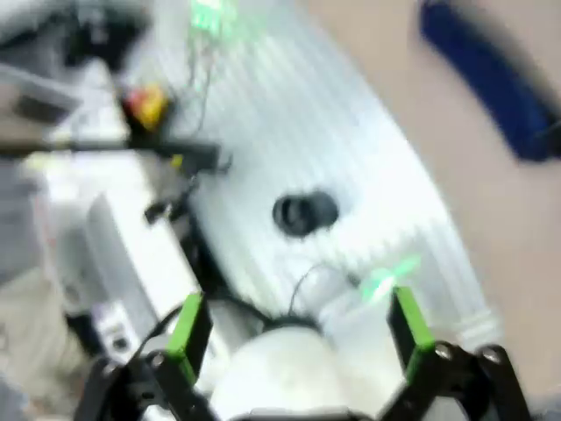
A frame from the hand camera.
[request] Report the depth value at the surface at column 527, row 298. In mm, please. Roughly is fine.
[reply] 304 mm
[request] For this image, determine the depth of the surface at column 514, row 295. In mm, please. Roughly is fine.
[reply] 313 mm
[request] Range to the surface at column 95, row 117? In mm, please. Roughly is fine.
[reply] 762 mm
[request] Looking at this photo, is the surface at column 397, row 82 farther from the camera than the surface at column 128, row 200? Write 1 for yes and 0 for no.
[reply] 0
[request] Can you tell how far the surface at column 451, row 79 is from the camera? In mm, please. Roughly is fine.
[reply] 324 mm
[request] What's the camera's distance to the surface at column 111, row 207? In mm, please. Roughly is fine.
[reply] 762 mm
